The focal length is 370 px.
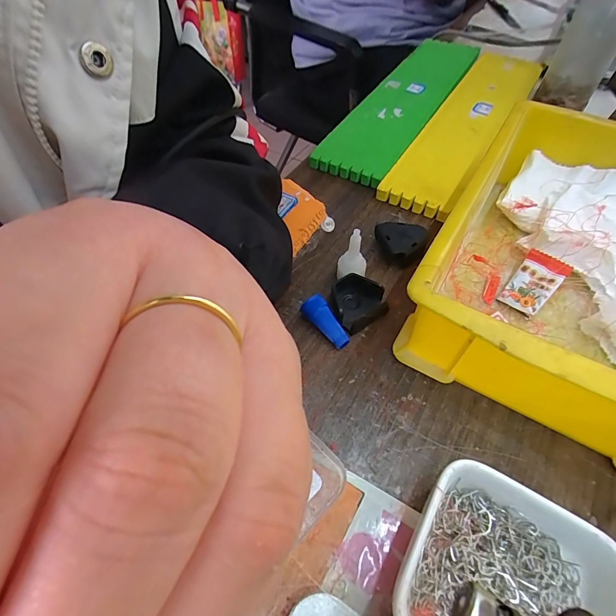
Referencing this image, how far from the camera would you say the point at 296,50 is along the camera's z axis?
2.672 ft

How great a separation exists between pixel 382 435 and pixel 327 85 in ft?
2.572

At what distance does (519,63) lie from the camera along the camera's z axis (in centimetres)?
49.4

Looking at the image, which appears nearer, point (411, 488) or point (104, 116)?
point (104, 116)

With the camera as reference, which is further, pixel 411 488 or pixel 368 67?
pixel 368 67

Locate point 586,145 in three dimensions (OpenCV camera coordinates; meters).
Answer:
(0.229, -0.133, 0.301)

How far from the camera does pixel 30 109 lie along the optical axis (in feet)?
0.505

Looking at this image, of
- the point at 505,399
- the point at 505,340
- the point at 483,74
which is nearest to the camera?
the point at 505,340

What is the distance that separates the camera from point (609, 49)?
381mm

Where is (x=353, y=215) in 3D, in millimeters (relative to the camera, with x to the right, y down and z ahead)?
(41, -83, 328)

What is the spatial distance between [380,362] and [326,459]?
73mm

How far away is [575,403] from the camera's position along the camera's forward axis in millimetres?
179

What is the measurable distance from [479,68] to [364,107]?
0.234 meters

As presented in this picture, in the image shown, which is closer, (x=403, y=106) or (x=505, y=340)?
(x=505, y=340)

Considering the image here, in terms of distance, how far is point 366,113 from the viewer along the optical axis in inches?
16.30

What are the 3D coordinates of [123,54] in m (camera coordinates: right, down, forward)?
(-0.086, -0.118, 0.170)

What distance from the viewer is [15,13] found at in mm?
138

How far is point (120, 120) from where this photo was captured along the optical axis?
7.00 inches

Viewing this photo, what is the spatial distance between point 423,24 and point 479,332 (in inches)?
32.46

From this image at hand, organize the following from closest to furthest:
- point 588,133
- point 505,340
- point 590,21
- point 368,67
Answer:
point 505,340
point 588,133
point 590,21
point 368,67

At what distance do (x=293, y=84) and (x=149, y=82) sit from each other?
825 millimetres

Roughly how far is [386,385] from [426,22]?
82.3cm

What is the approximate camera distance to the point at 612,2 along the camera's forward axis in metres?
0.367
